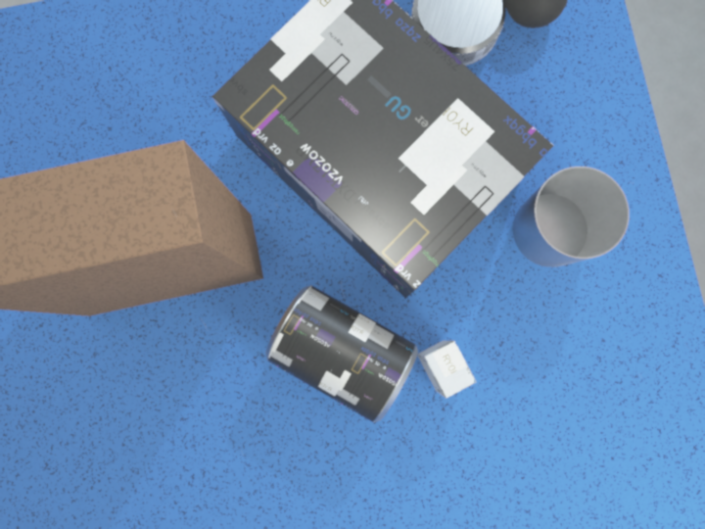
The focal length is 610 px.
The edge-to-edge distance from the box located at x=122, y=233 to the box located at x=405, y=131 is 1.7 inches.
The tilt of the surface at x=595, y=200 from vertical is 2 degrees.
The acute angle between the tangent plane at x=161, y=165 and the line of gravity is 90 degrees.
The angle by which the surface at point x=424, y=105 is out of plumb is 90 degrees.
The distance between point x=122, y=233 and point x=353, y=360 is 8.2 inches.
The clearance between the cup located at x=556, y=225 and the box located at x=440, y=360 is 4.2 inches.
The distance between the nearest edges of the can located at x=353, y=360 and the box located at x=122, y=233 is 1.6 inches.
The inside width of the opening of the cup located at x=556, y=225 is 2.8 inches.
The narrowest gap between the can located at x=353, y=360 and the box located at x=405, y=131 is 1.3 inches.
